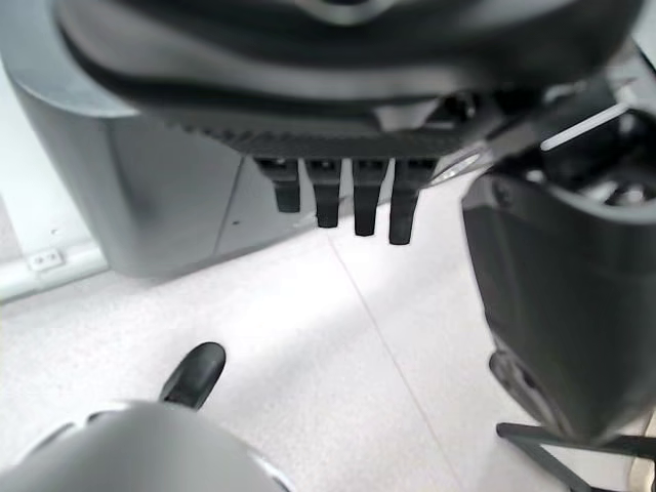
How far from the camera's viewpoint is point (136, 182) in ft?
0.86

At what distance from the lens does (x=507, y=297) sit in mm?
74

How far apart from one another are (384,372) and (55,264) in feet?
1.96

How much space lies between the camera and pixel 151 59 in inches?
2.04

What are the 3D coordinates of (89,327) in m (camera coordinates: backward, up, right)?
(-0.477, -0.115, -0.394)

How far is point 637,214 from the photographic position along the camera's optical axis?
0.163ft

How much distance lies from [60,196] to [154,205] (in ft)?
1.07

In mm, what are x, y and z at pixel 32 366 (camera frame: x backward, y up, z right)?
(-433, -161, -444)

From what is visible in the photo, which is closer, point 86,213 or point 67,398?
point 86,213

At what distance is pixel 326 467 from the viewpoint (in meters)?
0.55

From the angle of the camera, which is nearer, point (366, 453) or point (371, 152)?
point (371, 152)

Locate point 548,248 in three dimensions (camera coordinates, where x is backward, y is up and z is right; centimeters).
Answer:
(-6.0, 0.1, 3.9)

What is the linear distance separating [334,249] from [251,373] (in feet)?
1.02

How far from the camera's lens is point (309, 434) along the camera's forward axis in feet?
1.82

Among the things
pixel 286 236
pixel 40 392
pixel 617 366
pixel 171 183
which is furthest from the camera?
pixel 286 236

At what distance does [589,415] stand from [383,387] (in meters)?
0.62

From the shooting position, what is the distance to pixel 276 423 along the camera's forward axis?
0.54 m

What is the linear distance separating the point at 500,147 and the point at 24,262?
0.62 metres

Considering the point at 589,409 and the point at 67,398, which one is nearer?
the point at 589,409

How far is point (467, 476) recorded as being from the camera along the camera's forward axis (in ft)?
2.15

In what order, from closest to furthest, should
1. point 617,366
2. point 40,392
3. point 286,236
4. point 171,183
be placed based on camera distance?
point 617,366 < point 171,183 < point 40,392 < point 286,236

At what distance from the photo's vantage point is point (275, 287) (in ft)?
2.03

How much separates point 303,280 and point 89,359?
36.8 centimetres
